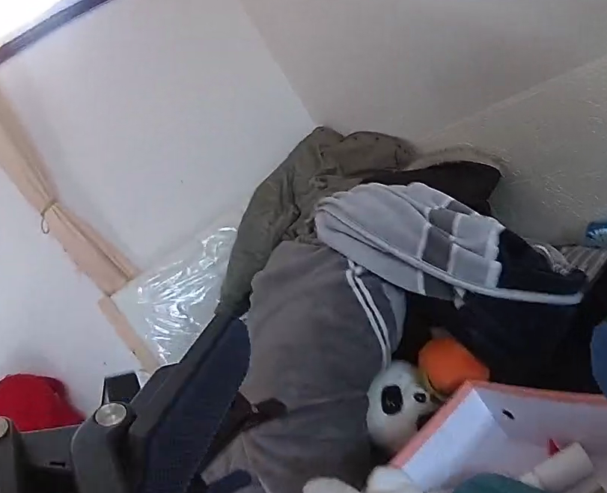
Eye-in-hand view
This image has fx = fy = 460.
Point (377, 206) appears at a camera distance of sixty-seven centimetres.
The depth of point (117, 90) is one hundred forty-five centimetres.
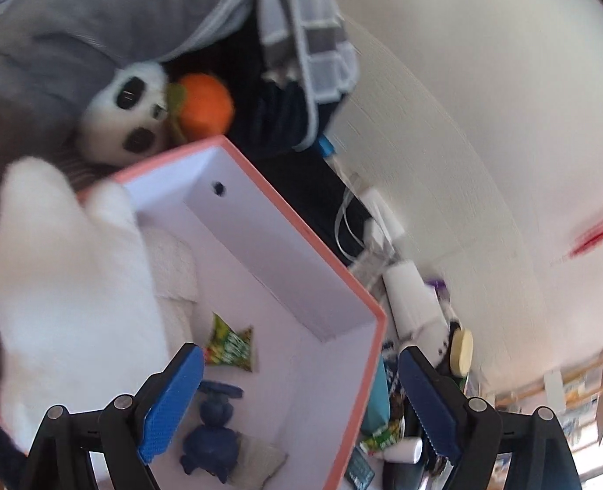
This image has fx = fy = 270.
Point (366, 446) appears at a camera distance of thirty-four centimetres.
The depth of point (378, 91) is sixty-two centimetres.
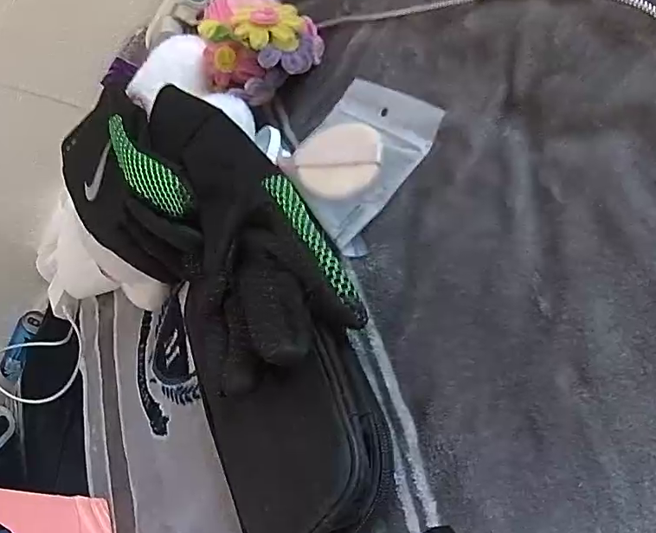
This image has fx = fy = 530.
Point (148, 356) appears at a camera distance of forty-six centimetres.
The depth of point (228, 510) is thirty-one centimetres.
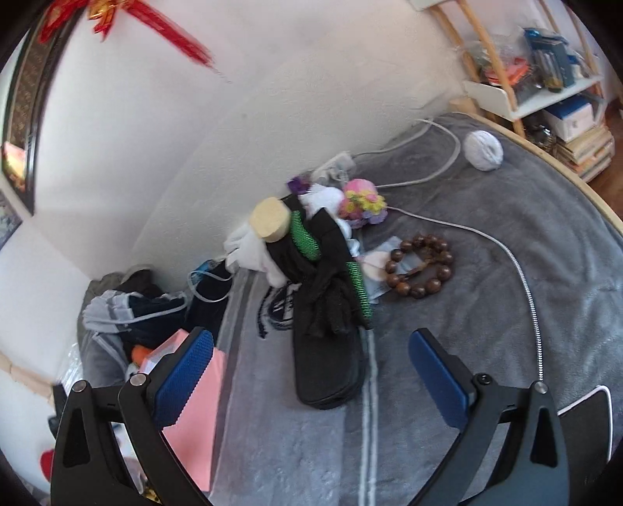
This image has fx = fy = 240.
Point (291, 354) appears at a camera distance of thirty-seven centimetres.
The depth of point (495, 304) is twenty centimetres.
